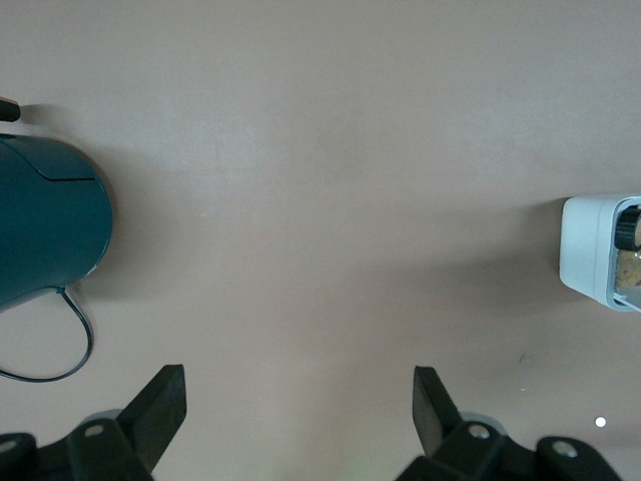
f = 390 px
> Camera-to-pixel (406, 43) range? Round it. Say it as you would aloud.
fifty-six centimetres
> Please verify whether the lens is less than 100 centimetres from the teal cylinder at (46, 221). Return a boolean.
true
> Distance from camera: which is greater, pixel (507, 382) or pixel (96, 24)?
pixel (507, 382)
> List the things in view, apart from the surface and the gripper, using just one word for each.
cylinder, loop, container
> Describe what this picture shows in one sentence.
A robot gripper's two black fingers reach in over a plain pale surface, with a rounded teal object with a thin dark loop on the left and a white container partly in view on the right.
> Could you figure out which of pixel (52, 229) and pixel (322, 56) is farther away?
pixel (322, 56)
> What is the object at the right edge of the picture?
A white container holding small items
